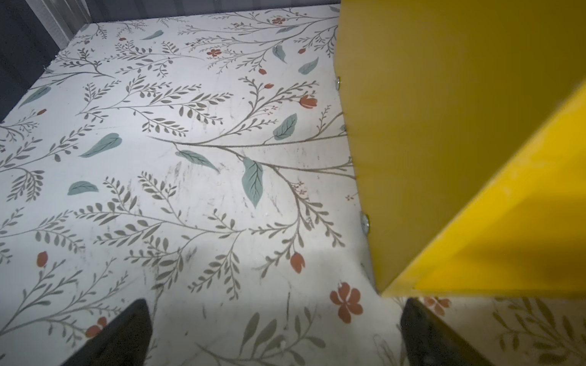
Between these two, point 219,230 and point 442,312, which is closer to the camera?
point 442,312

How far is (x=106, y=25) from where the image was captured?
306 mm

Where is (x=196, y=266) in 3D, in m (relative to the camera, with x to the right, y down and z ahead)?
(-0.056, 0.045, 0.148)

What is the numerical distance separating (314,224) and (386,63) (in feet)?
0.302

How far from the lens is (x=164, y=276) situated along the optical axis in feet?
0.474

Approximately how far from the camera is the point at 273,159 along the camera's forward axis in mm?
189

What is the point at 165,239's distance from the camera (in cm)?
15.6

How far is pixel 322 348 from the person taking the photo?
12.9 cm

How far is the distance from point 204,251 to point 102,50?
0.274m

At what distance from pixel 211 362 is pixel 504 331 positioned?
140 millimetres

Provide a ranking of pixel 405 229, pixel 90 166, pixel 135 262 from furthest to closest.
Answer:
pixel 90 166
pixel 135 262
pixel 405 229

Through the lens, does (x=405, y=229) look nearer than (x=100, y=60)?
Yes

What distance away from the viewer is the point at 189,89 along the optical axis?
234mm

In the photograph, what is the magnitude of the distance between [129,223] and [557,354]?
0.232 meters

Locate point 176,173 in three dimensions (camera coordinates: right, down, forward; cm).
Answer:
(-8.6, -0.7, 18.2)

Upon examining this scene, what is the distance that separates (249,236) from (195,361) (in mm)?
62

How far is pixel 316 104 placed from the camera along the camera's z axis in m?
0.221

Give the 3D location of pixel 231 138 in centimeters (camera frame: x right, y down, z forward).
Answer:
(-4.9, -3.4, 20.1)

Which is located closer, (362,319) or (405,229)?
(405,229)

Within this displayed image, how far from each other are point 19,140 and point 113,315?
0.183m

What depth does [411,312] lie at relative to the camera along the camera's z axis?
9.5 centimetres

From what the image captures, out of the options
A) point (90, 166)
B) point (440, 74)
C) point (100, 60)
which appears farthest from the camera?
point (100, 60)

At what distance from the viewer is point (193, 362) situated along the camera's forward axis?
124mm
